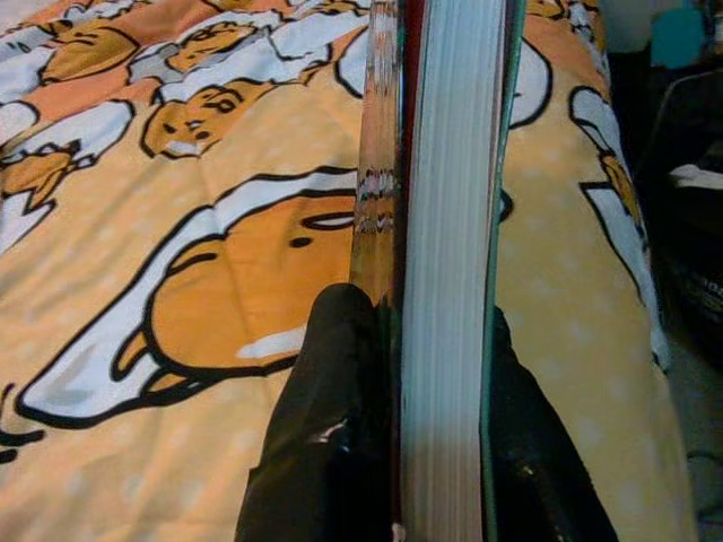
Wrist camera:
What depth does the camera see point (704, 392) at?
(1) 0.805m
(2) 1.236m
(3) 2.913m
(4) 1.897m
(1) 0.805m
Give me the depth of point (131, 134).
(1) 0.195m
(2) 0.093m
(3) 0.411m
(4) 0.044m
(3) 0.411m
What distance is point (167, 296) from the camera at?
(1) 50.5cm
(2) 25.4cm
(2) 25.4cm
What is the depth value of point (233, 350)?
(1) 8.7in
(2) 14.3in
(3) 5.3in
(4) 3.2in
(1) 8.7in
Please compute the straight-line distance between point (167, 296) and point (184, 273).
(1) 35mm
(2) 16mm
(2) 16mm
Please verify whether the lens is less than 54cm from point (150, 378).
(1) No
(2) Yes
(2) Yes
